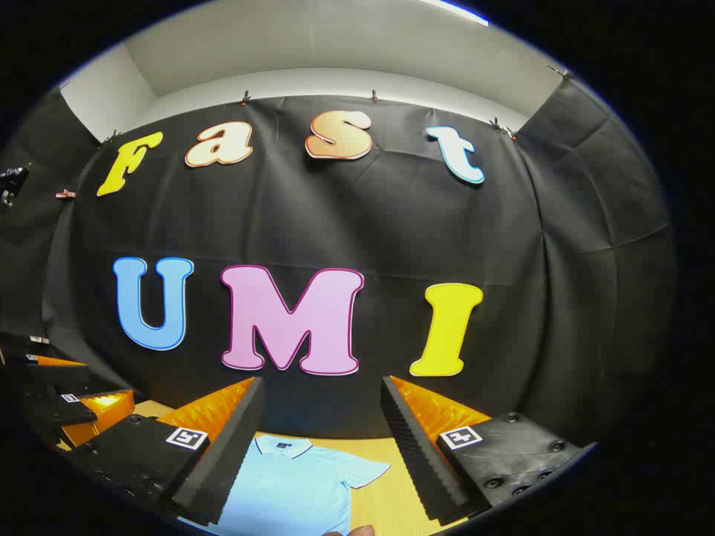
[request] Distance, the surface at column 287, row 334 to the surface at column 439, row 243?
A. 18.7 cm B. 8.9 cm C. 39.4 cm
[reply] C. 39.4 cm
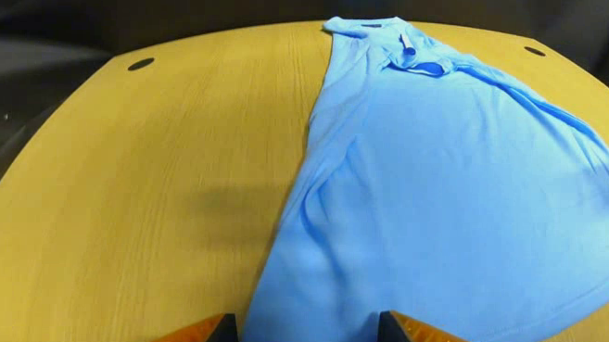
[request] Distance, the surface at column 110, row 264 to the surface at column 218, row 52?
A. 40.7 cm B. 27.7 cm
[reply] A. 40.7 cm
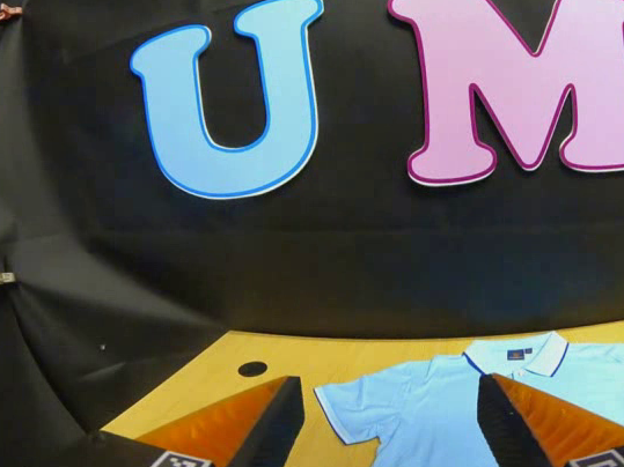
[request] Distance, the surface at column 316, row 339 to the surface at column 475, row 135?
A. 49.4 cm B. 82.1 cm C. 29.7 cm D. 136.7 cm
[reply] A. 49.4 cm
